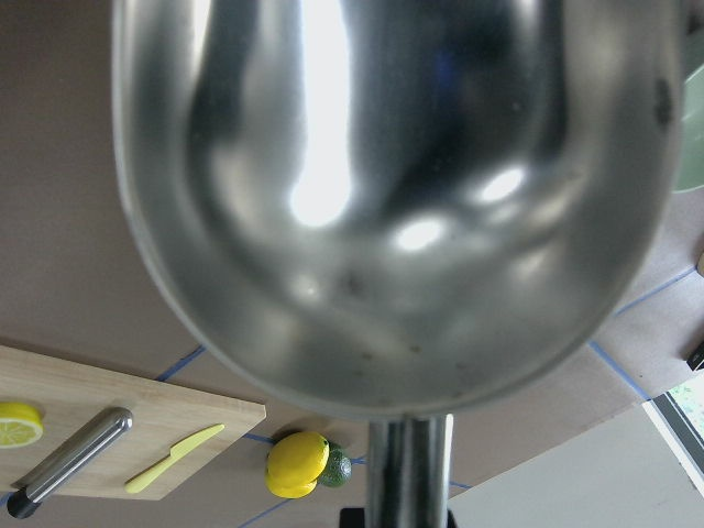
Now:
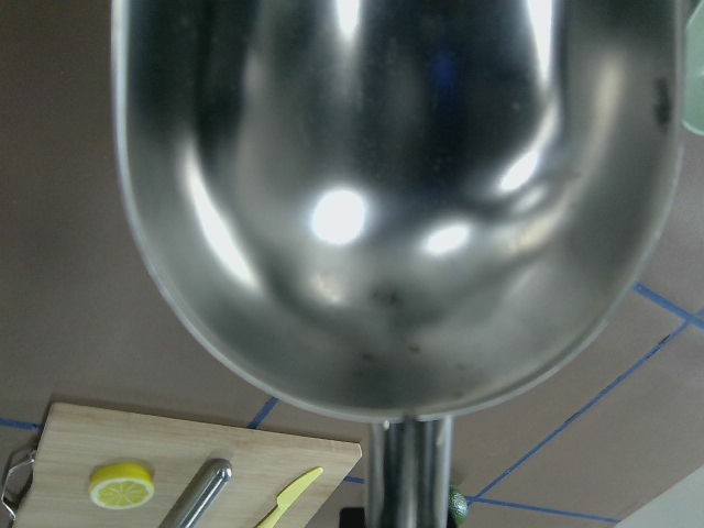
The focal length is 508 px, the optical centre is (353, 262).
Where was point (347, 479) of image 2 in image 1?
[245, 436]
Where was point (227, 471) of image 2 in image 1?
[127, 421]
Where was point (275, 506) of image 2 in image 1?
[167, 455]
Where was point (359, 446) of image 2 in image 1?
[264, 407]
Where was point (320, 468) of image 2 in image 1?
[222, 424]
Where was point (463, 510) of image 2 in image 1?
[347, 473]
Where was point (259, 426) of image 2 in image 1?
[167, 379]
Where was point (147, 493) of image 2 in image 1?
[35, 435]
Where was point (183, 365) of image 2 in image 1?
[100, 312]
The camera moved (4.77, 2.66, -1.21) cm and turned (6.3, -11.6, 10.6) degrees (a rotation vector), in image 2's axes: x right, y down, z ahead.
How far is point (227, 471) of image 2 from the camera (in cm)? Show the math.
Match in image 1: (127, 421)
Lens distortion: small
Without the rotation = (127, 421) rotated by (-6.3, 11.6, -10.6) degrees = (271, 502)
Parallax in x = 271 - 227 = 44 px
Pixels from centre = 271 - 353 = -82 px
Depth = (focal length * move right - pixels from centre * move ahead) / parallax = (508 * 4.77 - (-82) * (-1.21)) / 44 = (2423.16 - 99.22) / 44 = 2323.94 / 44 = 52.8 cm
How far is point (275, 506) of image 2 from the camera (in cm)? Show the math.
Match in image 1: (167, 455)
Lens distortion: small
Without the rotation = (167, 455) rotated by (-6.3, 11.6, -10.6) degrees = (313, 534)
Parallax in x = 313 - 275 = 38 px
Pixels from centre = 313 - 353 = -40 px
Depth = (focal length * move right - pixels from centre * move ahead) / parallax = (508 * 4.77 - (-40) * (-1.21)) / 38 = (2423.16 - 48.4) / 38 = 2374.76 / 38 = 62.5 cm
